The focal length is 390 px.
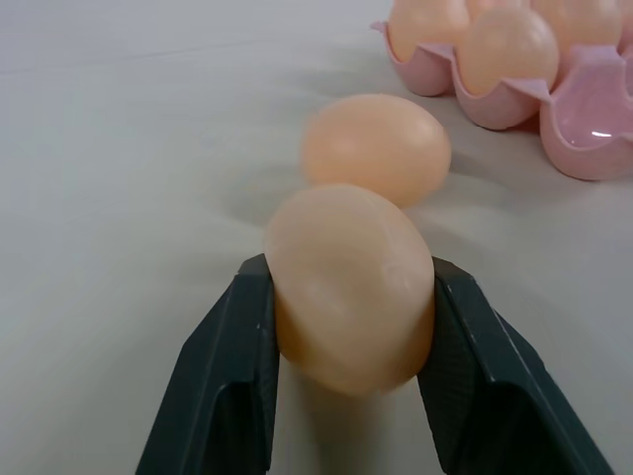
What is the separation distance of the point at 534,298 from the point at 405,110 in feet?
0.211

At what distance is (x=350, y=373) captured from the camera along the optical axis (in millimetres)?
74

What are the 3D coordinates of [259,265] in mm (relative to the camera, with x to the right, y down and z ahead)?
(-12, 6, 85)

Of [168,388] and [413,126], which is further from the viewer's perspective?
[413,126]

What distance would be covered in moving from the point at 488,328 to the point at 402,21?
0.161 metres

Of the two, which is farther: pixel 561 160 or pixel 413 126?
pixel 561 160

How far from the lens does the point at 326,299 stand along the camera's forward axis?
0.074 m

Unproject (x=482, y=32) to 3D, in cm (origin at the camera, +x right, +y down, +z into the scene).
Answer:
(6.6, -8.2, 15.2)

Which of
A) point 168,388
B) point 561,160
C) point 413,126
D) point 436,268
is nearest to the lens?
point 168,388

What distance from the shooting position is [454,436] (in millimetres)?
67

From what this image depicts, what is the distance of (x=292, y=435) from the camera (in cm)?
7.9

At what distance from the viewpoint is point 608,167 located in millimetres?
138

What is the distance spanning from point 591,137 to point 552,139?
0.015 m

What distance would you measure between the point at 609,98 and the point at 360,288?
0.459 feet

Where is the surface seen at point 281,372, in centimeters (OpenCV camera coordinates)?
(-0.7, 2.9, 8.5)

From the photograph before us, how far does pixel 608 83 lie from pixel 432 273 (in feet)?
0.417

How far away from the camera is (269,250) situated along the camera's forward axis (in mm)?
84

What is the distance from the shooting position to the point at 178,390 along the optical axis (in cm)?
6.1

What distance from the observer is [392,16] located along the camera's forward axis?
0.181 metres

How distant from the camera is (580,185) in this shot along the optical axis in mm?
152

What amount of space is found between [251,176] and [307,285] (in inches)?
3.02

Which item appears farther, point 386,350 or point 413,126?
point 413,126

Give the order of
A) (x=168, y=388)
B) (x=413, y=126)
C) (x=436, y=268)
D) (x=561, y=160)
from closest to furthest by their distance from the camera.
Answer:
(x=168, y=388), (x=436, y=268), (x=413, y=126), (x=561, y=160)
